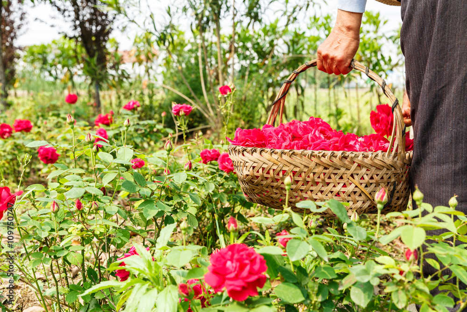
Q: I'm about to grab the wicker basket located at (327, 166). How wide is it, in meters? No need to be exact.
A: ~0.38 m
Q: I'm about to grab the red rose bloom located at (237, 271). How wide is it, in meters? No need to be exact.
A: ~0.09 m
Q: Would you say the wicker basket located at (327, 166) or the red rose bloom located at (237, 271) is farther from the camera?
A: the wicker basket
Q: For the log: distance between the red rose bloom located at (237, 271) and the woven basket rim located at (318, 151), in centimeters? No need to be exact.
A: ~37 cm
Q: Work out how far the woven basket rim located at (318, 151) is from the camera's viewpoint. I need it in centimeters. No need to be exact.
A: ~89 cm
